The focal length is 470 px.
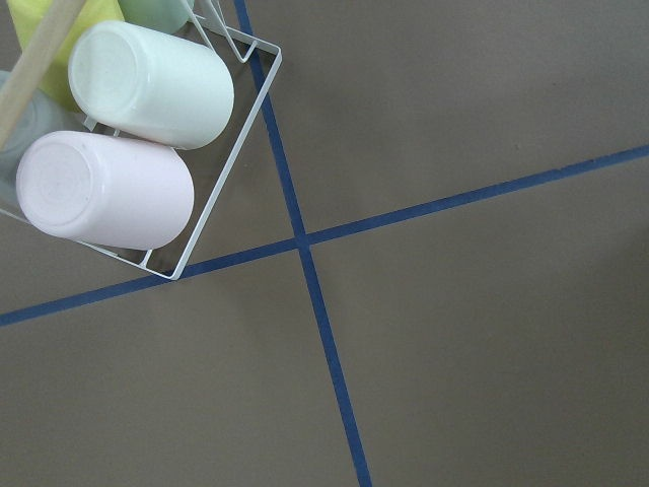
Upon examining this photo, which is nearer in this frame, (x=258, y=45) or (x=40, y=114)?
(x=40, y=114)

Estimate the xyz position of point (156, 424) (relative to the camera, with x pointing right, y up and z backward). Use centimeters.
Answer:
(-14.4, -15.3, -40.3)

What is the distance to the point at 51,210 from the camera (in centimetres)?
24.8

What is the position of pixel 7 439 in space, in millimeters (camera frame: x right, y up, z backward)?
(-274, -167, -404)

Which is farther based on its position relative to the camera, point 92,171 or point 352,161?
point 352,161

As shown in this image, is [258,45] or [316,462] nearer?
[316,462]

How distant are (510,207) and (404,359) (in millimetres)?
171

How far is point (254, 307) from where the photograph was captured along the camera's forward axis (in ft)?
1.385

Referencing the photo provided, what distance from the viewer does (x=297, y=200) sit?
44.2cm

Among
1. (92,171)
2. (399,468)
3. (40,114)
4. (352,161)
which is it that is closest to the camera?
(92,171)

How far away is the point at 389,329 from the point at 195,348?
0.172m

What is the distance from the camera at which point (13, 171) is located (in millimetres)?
265

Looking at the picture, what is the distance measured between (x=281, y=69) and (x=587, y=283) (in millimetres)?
351

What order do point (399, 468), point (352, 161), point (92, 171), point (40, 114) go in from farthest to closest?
point (352, 161)
point (399, 468)
point (40, 114)
point (92, 171)

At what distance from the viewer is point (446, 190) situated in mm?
440

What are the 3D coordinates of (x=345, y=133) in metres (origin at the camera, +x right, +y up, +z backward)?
(0.020, 0.109, -0.455)

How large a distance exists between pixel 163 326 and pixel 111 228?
183 mm

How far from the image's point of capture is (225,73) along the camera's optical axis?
30.0cm

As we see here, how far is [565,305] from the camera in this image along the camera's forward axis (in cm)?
41.6

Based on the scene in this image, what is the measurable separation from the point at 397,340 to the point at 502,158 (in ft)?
0.649

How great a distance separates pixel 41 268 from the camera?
43.3 centimetres

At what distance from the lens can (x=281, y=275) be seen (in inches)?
16.83

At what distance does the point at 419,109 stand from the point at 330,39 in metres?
0.116
